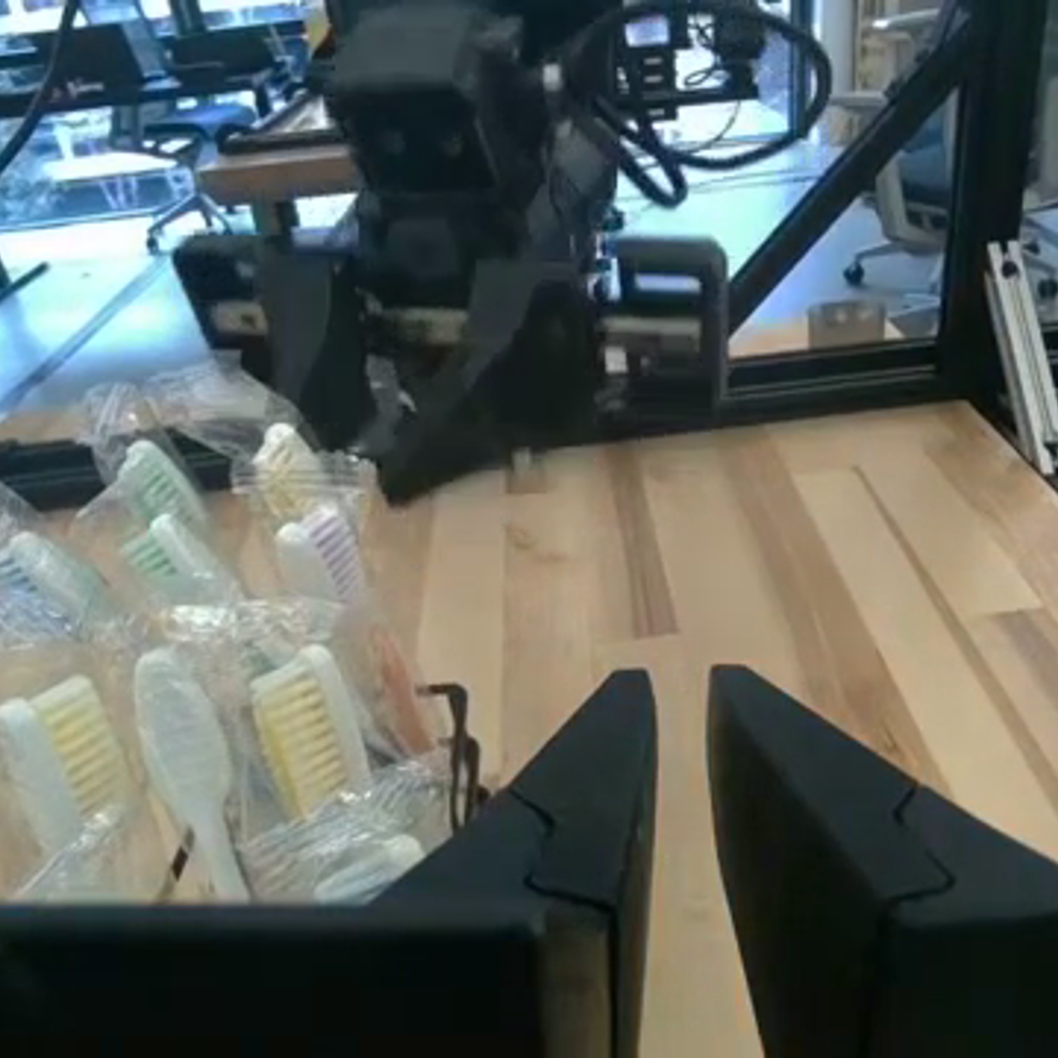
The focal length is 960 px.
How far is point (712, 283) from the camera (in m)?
0.275
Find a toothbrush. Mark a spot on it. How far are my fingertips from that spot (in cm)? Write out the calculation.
Where the fingertips would meet: at (688, 704), depth ≈ 11.0 cm
Toothbrush: at (186, 745), depth ≈ 16.9 cm
Ahead = object depth − fingertip depth = 16.9 − 11.0 = 5.9 cm
Right of the fingertips ≈ -8.4 cm
Down from the fingertips ≈ 1.8 cm
Total distance = √(ahead² + right² + down²) = √(5.9² + (-8.4)² + 1.8²) = 10.4 cm
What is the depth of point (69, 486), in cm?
65.0
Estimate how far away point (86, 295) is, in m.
3.854
